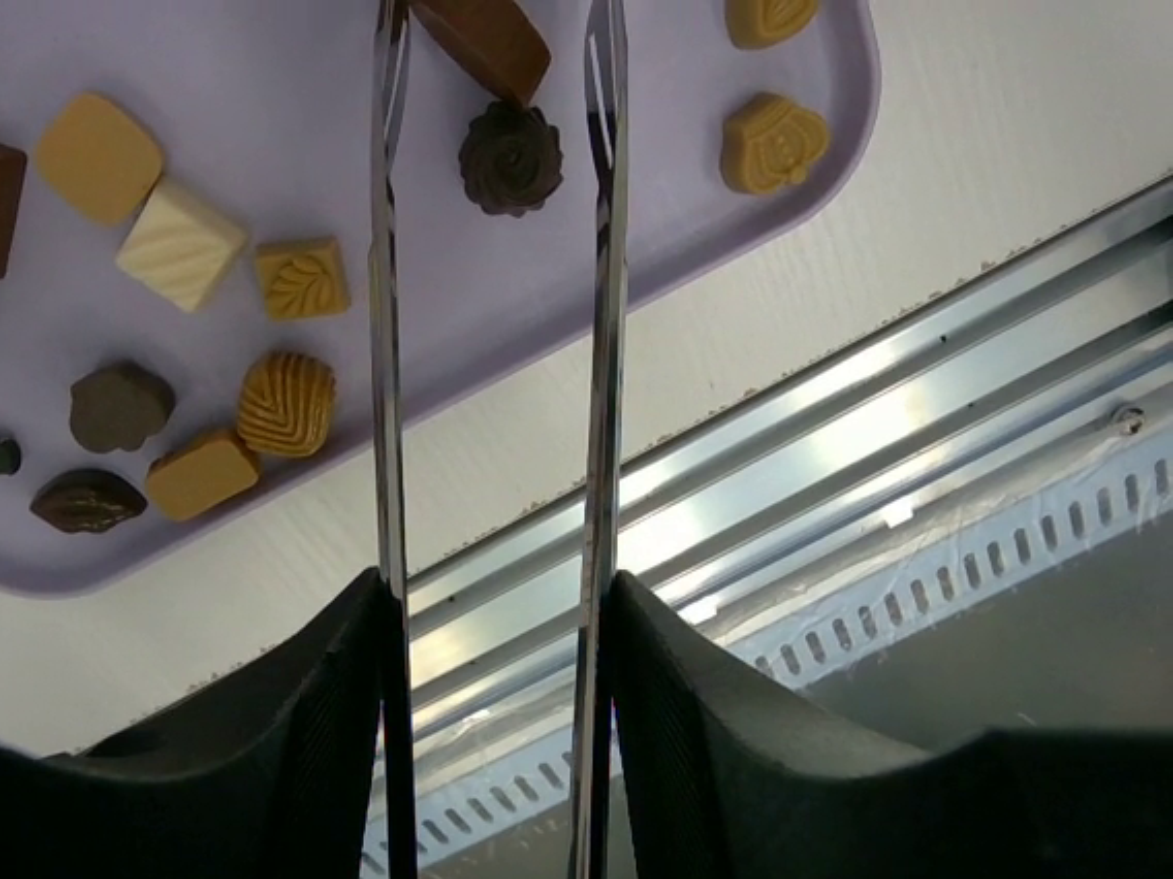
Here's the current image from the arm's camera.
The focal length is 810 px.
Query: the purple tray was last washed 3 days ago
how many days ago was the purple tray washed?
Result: 3 days ago
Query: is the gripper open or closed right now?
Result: the gripper is open, with a gap between its fingers.
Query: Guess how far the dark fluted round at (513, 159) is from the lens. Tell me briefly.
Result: Roughly 0.210 meters.
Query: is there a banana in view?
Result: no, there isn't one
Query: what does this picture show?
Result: a pair of thin metal gripper fingers over a light purple tray of chocolate-like pieces in browns, tans and cream, next to some metal rails.
